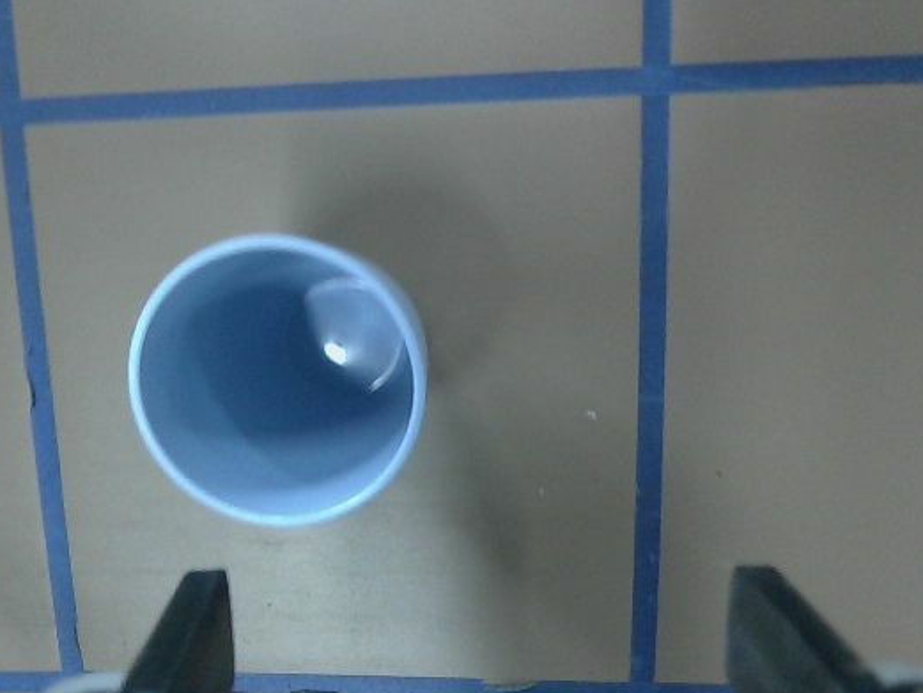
Give me the side offset to the small pale blue-white cup, measured from the fingertips. 6.7 centimeters left
on the wrist cam picture how far up or down is the small pale blue-white cup from where the fingers aim 1.9 centimeters up
